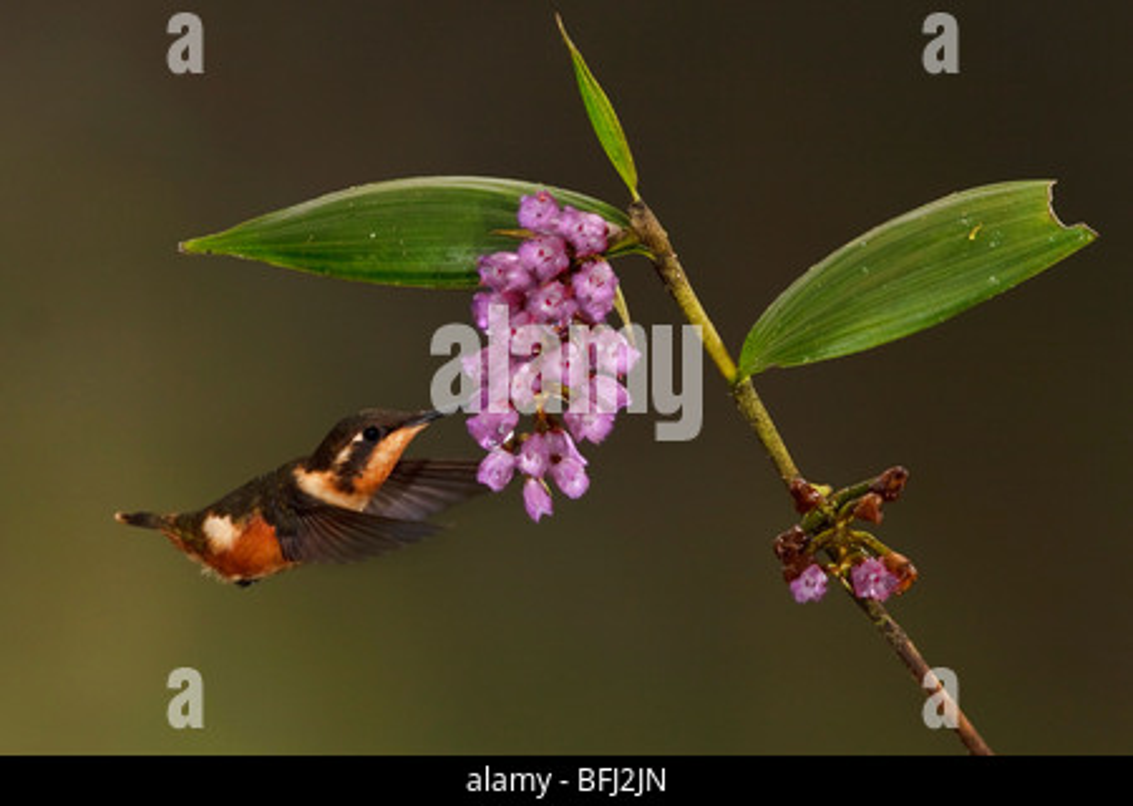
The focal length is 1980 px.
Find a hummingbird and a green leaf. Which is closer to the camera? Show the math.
Hummingbird: pixel (323, 502), depth ~ 44.0 cm
Green leaf: pixel (394, 232), depth ~ 36.8 cm
Depths: 36.8 < 44.0
Closer: green leaf
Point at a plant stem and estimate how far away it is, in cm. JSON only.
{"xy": [776, 442], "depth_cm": 37.4}
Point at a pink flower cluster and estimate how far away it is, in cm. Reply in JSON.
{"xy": [547, 353], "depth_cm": 35.2}
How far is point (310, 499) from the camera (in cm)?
44.5
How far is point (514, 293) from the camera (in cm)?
35.6
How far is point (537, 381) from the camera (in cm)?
35.5
